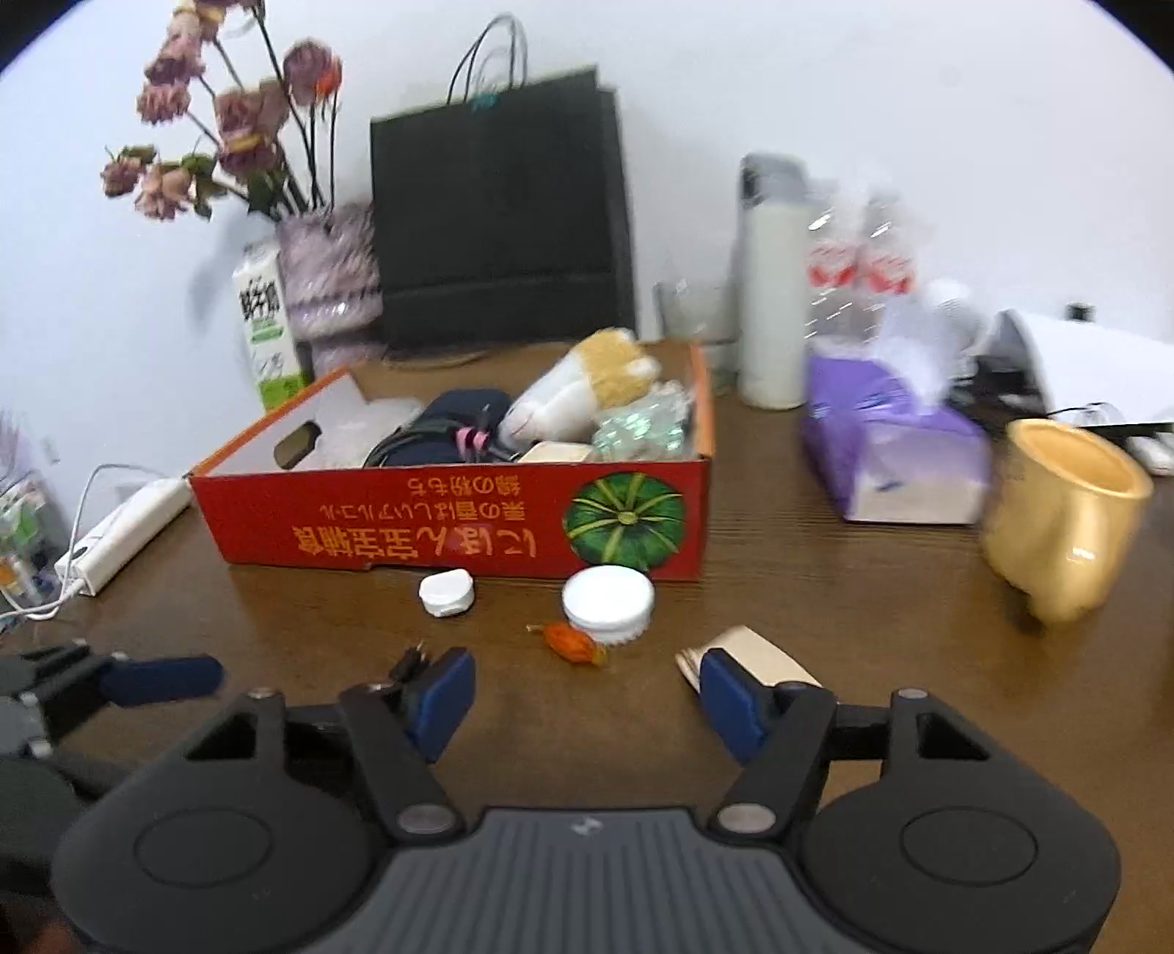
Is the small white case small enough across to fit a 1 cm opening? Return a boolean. false
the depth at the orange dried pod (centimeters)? ~23.2 cm
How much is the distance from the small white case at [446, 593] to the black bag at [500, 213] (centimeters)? ~36.9 cm
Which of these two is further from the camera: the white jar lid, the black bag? the black bag
